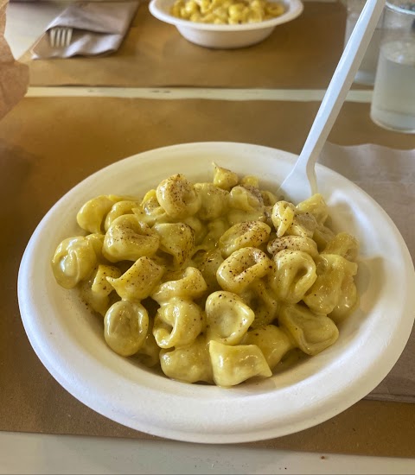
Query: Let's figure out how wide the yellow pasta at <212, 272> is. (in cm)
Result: Approx. 13.5 centimeters
